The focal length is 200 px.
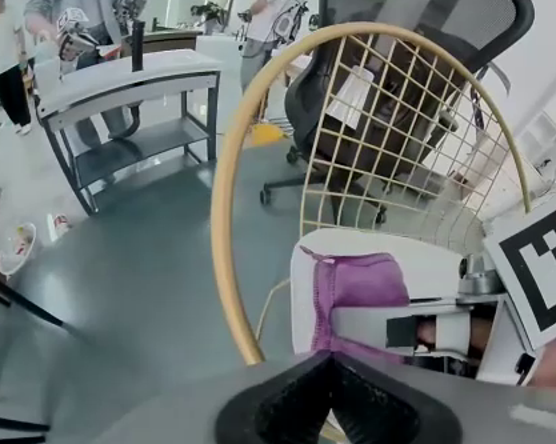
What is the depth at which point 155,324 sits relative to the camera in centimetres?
53.6

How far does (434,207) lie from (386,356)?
1.641 metres

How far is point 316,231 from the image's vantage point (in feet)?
0.866

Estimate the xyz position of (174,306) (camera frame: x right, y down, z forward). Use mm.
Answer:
(-330, 244, 579)

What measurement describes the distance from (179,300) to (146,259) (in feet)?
0.692

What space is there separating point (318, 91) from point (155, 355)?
34.86 inches

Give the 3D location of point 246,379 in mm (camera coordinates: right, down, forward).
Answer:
(-16, 60, 66)

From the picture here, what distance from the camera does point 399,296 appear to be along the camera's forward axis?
0.134 metres

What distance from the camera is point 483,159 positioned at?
1.457 meters

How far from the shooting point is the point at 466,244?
1102mm

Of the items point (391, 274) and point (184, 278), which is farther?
point (184, 278)

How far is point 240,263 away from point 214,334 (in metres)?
0.248

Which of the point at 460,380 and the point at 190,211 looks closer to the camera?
the point at 460,380

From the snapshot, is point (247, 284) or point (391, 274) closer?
point (391, 274)

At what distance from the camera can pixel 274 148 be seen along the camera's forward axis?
124.0cm

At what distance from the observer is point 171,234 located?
2.477ft

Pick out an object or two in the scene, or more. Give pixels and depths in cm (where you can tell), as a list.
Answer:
- seat [439,267]: 28.4 cm
- table [139,84]
- cloth [358,298]: 14.6 cm

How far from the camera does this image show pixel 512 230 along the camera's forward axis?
0.196 ft
